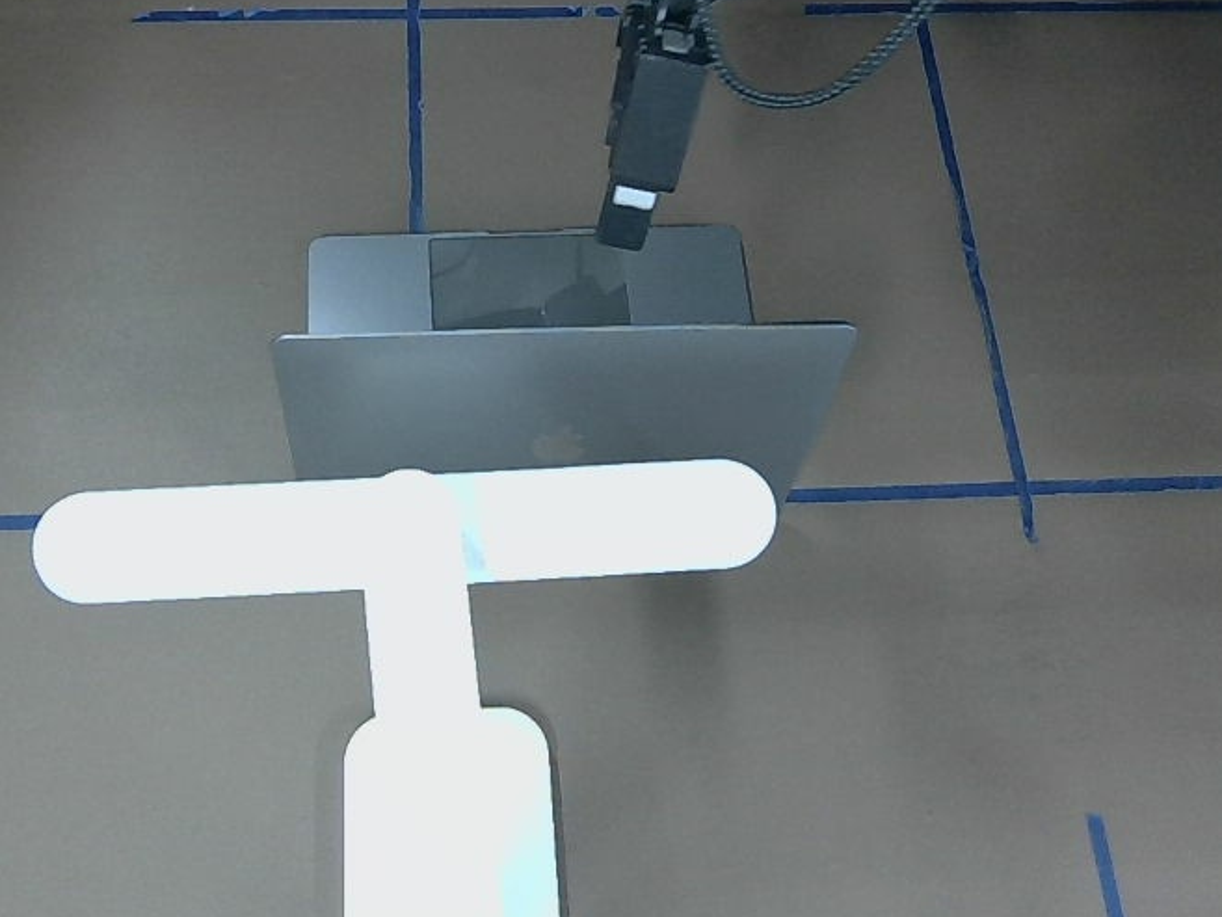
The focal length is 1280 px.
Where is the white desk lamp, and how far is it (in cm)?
(451, 890), 42.4 cm
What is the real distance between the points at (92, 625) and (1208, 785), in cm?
69.2
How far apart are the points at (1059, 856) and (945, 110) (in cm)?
53.3
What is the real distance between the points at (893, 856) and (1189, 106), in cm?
62.5
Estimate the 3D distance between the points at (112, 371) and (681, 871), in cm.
48.3
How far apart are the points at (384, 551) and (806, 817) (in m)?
0.425
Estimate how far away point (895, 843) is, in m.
0.762
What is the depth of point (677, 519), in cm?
48.2
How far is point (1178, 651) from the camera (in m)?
0.817
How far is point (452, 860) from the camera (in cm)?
42.7
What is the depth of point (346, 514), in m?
0.479
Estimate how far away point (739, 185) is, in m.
0.952
